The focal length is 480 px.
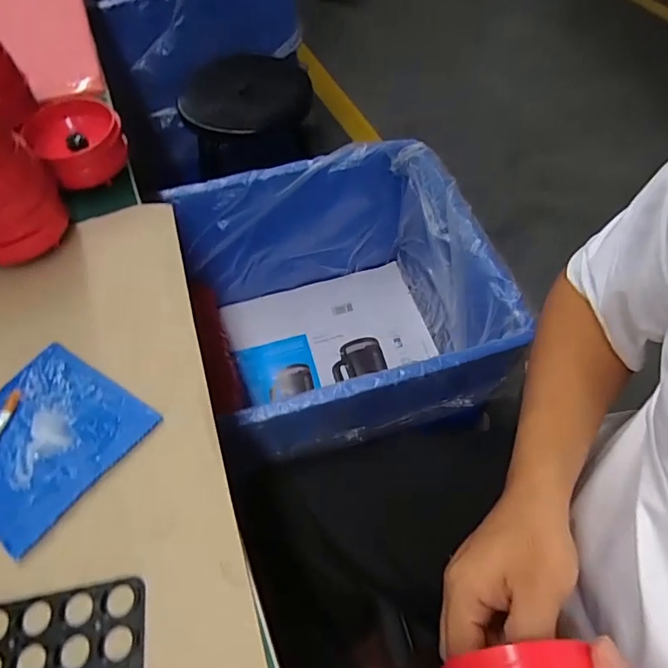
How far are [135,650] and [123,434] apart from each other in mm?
132

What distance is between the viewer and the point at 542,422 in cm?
37.2

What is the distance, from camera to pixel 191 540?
0.307 meters

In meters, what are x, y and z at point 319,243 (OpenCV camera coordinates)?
(-0.027, -0.168, 0.881)

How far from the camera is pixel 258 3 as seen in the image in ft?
4.028

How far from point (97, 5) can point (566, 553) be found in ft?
4.303

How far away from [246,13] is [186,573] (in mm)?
1387

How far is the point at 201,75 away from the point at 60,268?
906mm

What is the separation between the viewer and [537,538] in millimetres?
301

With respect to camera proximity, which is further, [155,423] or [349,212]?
[349,212]

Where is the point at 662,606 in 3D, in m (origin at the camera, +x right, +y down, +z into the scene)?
(0.194, 0.162, 0.282)

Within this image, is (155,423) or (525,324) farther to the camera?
(525,324)

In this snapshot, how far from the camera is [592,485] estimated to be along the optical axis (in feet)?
1.173

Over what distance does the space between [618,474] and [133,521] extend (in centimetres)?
33.8

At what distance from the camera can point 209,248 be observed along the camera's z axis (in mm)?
800

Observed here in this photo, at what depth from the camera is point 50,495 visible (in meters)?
0.311

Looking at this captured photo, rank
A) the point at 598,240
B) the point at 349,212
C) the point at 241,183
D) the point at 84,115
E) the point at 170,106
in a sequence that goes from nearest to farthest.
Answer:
the point at 598,240, the point at 84,115, the point at 241,183, the point at 349,212, the point at 170,106

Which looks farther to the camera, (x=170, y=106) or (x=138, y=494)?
(x=170, y=106)

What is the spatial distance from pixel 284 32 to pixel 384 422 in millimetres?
1289

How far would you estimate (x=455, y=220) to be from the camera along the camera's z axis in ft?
2.170

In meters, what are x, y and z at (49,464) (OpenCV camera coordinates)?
(-0.193, 0.088, 0.322)

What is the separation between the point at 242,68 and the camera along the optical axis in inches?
44.93

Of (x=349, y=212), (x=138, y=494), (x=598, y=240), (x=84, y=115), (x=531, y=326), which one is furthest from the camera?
(x=349, y=212)
